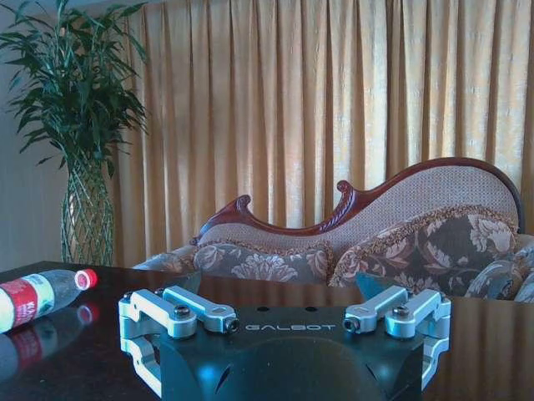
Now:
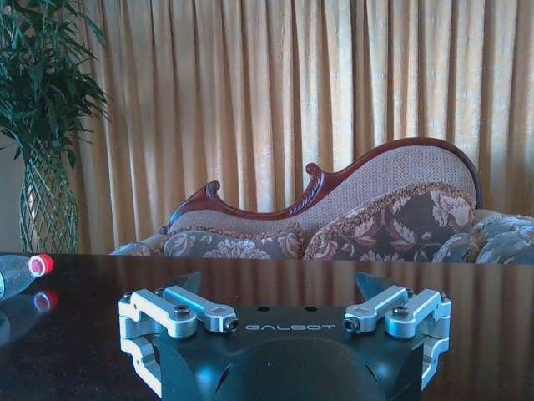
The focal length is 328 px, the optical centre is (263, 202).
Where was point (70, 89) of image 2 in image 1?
[113, 104]
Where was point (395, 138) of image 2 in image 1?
[430, 157]
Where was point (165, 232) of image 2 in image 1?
[195, 243]
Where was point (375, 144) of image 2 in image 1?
[409, 163]
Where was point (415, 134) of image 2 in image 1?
[452, 154]
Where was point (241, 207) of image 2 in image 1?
[270, 222]
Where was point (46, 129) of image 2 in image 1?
[89, 140]
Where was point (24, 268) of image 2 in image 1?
[71, 282]
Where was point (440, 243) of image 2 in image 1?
[478, 269]
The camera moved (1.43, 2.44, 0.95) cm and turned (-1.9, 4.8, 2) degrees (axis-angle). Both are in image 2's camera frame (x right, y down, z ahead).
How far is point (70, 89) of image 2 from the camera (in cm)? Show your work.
Match in image 1: (113, 104)
Lens distortion: small
Corrected for the turn = (113, 104) rotated by (1.9, -4.8, -2) degrees = (73, 93)
Disparity in y = 93 − 89 = 4 px, too small to triangulate
Estimated depth ≈ 183.0 cm
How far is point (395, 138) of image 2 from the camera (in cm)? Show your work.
Match in image 1: (430, 157)
Lens distortion: small
Corrected for the turn = (430, 157) rotated by (1.9, -4.8, -2) degrees = (396, 143)
Disparity in y = 143 − 138 = 5 px, too small to triangulate
Estimated depth ≈ 216.8 cm
